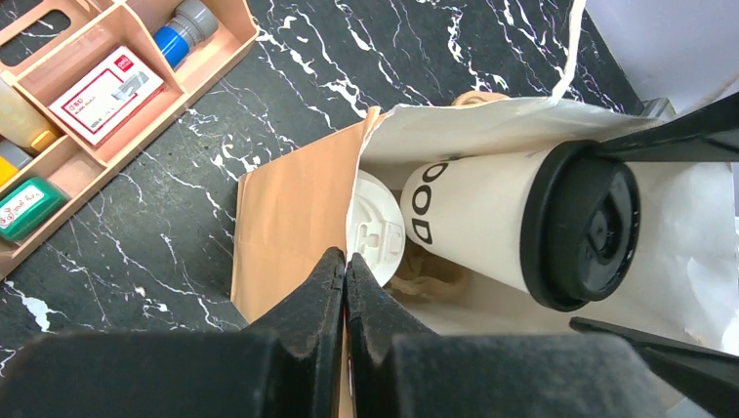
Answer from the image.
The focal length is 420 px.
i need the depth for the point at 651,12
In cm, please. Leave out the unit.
60.8
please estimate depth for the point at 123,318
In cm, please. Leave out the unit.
32.4
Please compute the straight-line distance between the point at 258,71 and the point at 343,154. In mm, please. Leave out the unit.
275
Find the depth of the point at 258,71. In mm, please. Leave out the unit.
386
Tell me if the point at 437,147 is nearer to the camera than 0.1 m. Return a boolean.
False
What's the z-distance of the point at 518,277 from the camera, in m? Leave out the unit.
0.211
